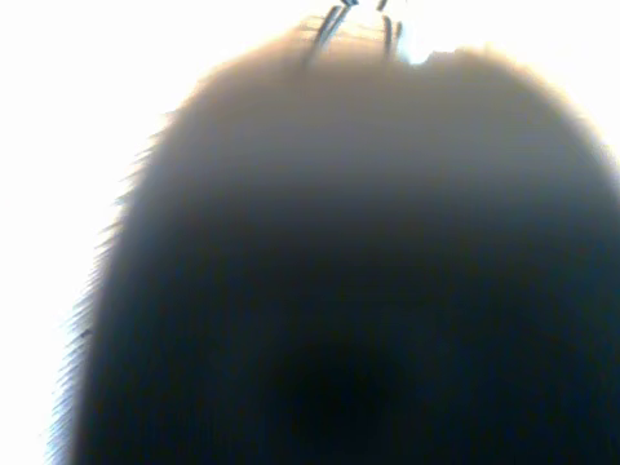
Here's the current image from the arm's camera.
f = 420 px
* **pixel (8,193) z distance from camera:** 16.3 centimetres
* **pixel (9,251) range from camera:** 16.6 centimetres
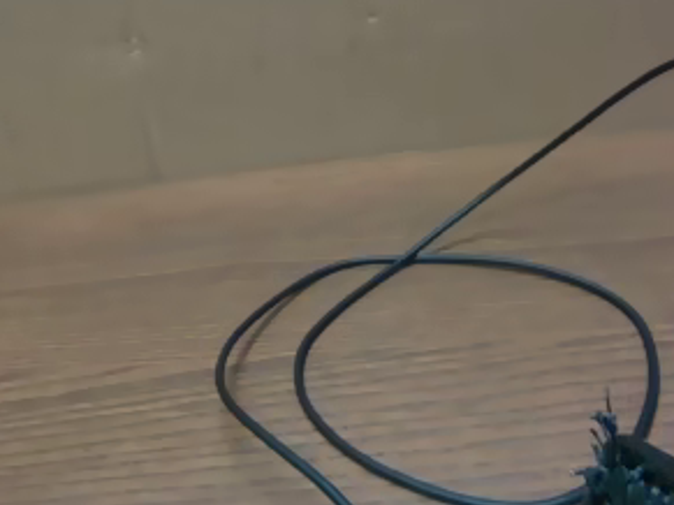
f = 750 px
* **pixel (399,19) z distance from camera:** 58.1 centimetres
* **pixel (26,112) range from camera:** 61.2 centimetres
